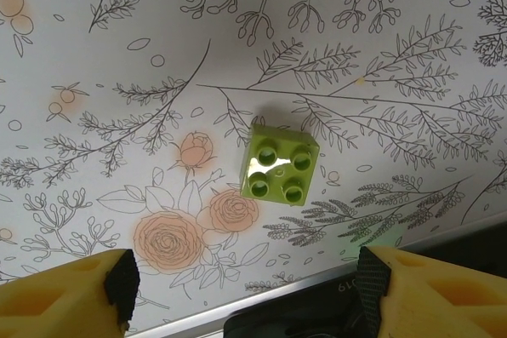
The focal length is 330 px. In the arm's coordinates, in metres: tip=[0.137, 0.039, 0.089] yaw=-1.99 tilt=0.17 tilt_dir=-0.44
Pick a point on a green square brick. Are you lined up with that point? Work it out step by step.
Green square brick: pixel (280, 161)
Where the gripper would land: (245, 176)
Offset right in the image ~ 0.016 m
Offset up in the image ~ 0.007 m
Image right, in the arm's axes = (cos(yaw), sin(yaw)) = (cos(-1.99), sin(-1.99)) = (-0.407, -0.913)
Image up, in the arm's axes = (-sin(yaw), cos(yaw)) = (0.913, -0.407)
Move = offset right * image right + offset up * image up = 0.016 * (-0.407, -0.913) + 0.007 * (0.913, -0.407) = (0.000, -0.017) m
Target = tip + move = (0.137, 0.039) + (0.000, -0.017) = (0.137, 0.022) m
Length of the move = sqrt(0.000**2 + (-0.017)**2) = 0.017 m
Lined up (within 0.02 m)? 0.017 < 0.02, so yes
